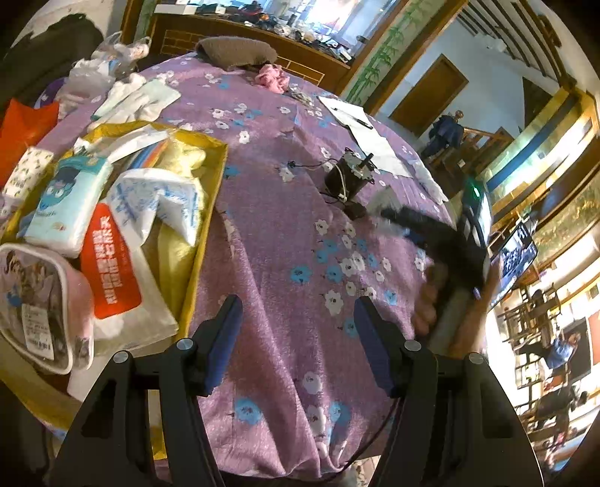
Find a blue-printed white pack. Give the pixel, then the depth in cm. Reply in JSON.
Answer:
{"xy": [158, 202], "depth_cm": 12.1}

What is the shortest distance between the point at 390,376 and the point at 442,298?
0.578 feet

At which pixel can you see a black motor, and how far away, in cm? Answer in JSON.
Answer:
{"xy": [345, 176], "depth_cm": 30.9}

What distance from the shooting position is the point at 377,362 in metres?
0.08

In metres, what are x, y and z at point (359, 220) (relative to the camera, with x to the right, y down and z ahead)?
(0.092, -0.036, 0.330)

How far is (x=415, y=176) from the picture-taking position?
58.0 centimetres

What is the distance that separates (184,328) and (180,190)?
90 millimetres

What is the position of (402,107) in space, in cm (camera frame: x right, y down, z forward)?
(207.1, -269.1, 360.5)

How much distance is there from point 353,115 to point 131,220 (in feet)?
2.21

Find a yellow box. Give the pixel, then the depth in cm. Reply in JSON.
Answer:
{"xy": [210, 210], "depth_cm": 16.8}

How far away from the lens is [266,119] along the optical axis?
1.192 ft

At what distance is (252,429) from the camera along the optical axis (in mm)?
124

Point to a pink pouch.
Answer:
(34, 307)

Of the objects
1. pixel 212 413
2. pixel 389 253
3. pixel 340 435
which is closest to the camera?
pixel 212 413

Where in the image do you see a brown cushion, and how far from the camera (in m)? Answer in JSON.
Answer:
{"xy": [236, 51], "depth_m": 0.419}

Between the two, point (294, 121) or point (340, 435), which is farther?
point (294, 121)

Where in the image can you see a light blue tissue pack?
(68,202)

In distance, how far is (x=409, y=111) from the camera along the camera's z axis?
3611 mm

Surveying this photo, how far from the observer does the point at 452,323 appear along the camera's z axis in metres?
0.17

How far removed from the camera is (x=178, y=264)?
0.14m

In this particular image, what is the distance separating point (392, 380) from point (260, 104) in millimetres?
467

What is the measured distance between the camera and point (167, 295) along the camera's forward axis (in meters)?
0.13

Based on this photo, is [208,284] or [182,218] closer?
[182,218]
